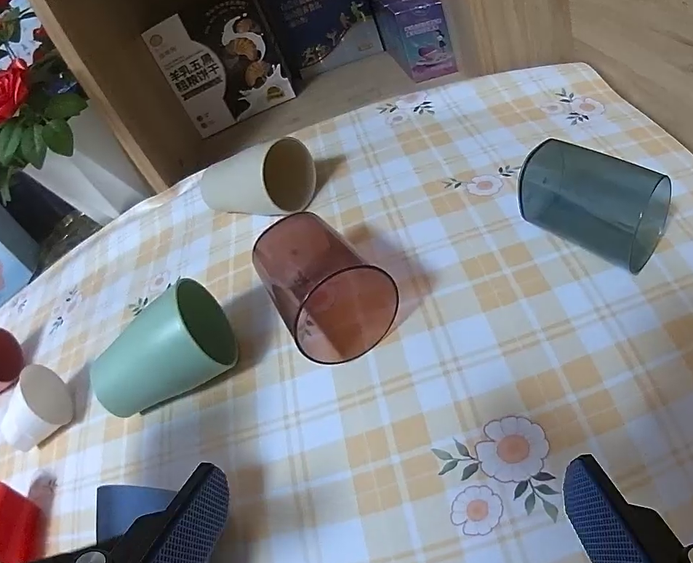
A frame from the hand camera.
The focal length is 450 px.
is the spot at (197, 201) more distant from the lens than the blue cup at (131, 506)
yes
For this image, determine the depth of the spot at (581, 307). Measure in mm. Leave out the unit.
254
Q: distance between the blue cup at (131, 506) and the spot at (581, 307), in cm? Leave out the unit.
28.5
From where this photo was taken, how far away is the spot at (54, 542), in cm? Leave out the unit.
26.7
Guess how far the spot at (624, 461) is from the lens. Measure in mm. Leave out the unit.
185
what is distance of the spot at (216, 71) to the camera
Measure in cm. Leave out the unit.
62.4
